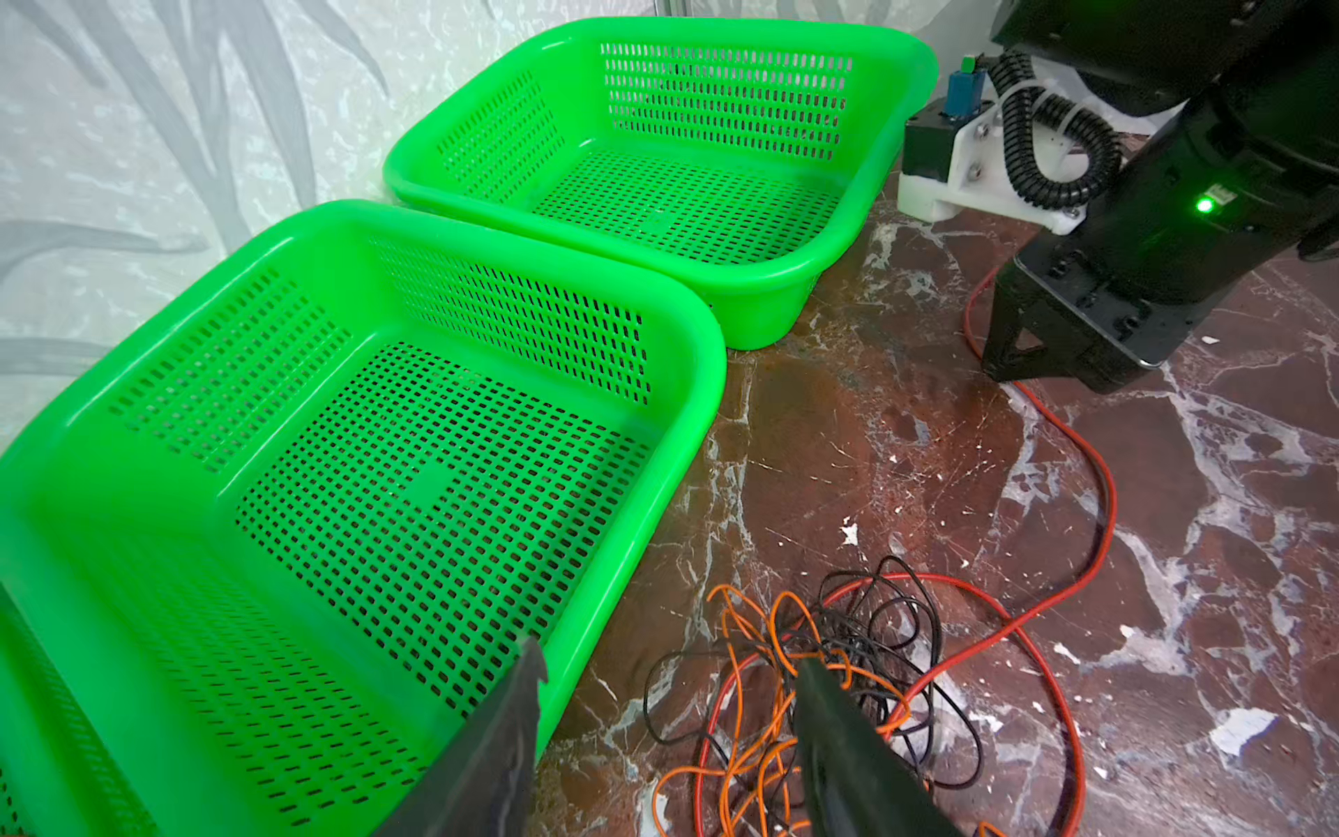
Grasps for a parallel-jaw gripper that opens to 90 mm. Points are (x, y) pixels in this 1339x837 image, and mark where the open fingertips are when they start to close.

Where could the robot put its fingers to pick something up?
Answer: [[896, 642], [938, 746]]

